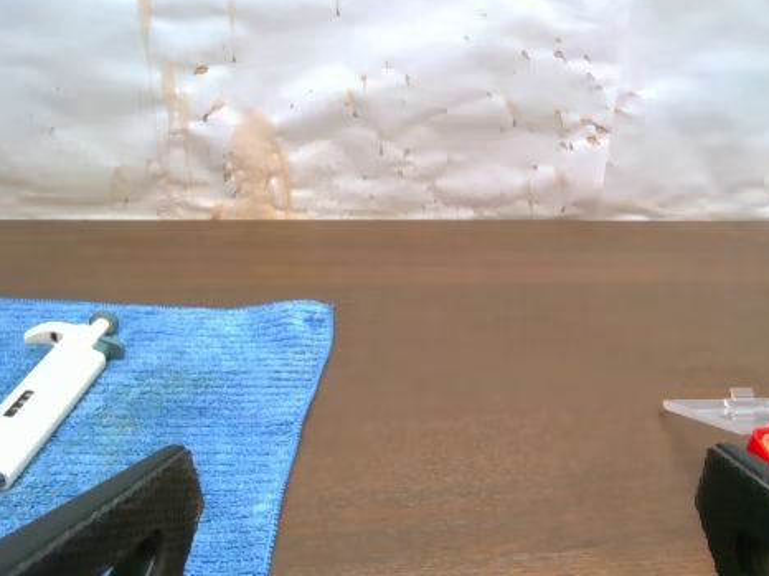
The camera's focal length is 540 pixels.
Input: whats the distance to the blue cloth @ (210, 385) from the gripper fingers
Output: 315mm
